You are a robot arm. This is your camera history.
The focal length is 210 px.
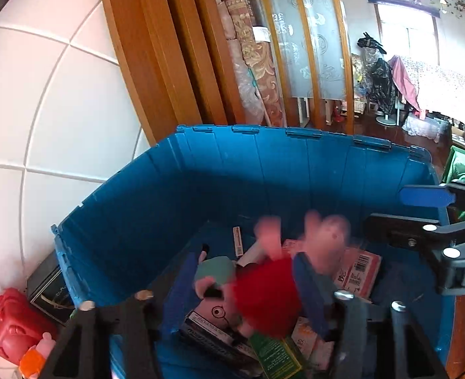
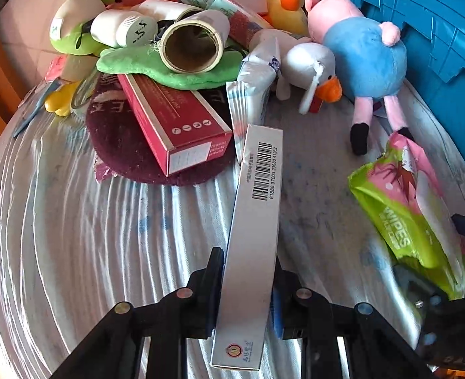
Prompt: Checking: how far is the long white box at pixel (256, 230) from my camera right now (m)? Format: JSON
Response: {"answer_m": 0.097}

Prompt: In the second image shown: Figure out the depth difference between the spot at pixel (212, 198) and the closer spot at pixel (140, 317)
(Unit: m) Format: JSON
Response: {"answer_m": 0.082}

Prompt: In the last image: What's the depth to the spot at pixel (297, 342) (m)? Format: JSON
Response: {"answer_m": 0.096}

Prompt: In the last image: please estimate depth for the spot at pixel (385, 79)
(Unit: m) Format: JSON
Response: {"answer_m": 0.118}

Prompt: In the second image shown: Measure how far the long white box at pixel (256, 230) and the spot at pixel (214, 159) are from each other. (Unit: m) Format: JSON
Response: {"answer_m": 0.062}

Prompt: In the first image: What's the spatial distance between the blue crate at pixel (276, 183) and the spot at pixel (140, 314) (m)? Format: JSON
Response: {"answer_m": 0.375}

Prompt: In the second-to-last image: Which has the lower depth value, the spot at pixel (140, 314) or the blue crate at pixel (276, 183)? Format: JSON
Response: {"answer": "spot at pixel (140, 314)"}

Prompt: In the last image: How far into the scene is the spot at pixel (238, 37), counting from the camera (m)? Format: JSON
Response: {"answer_m": 0.180}

